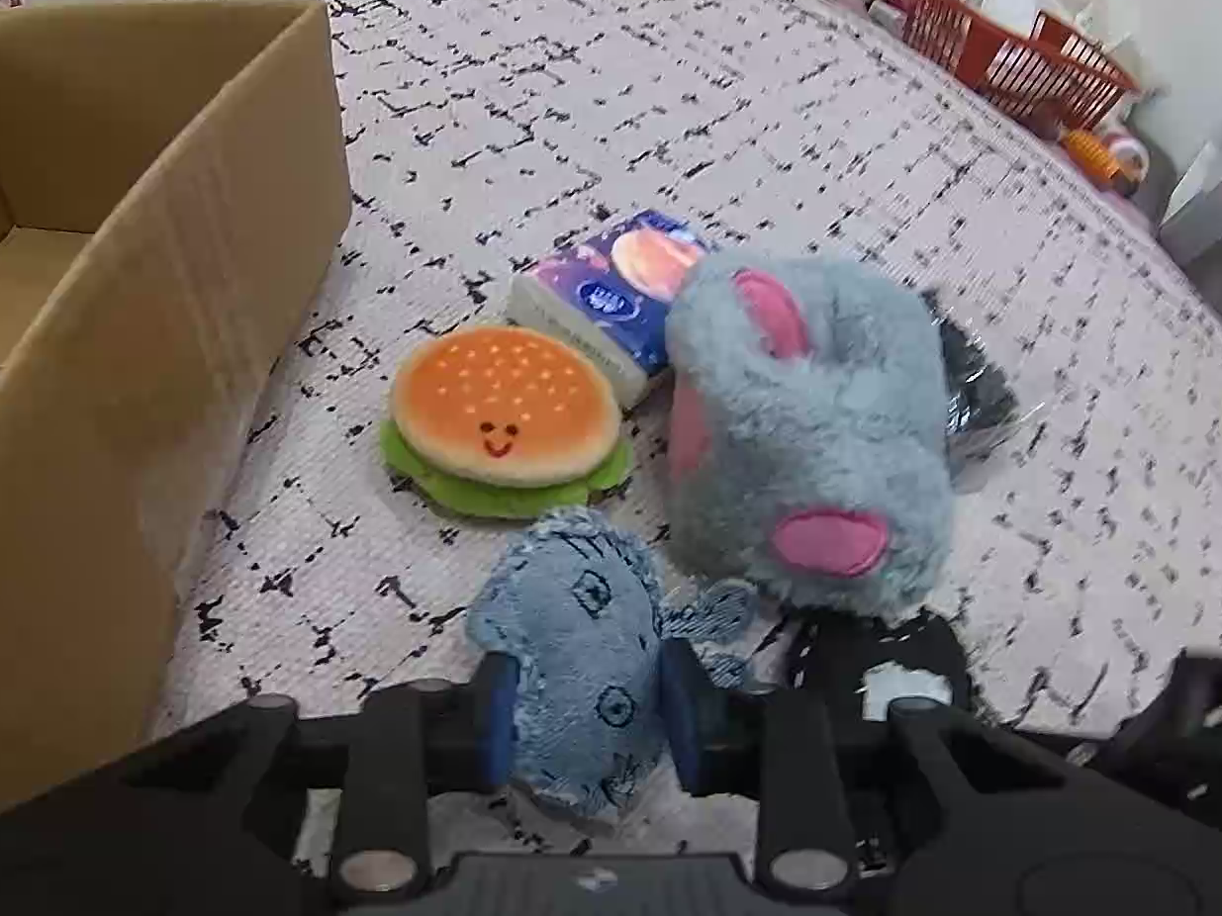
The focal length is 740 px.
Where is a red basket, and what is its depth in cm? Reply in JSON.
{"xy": [1055, 75], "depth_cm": 41.4}
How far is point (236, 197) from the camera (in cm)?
13.5
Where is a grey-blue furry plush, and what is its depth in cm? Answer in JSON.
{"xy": [807, 455], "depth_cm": 14.6}
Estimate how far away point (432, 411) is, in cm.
17.2
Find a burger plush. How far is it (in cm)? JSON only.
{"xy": [505, 423], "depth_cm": 17.3}
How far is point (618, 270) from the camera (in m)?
0.217
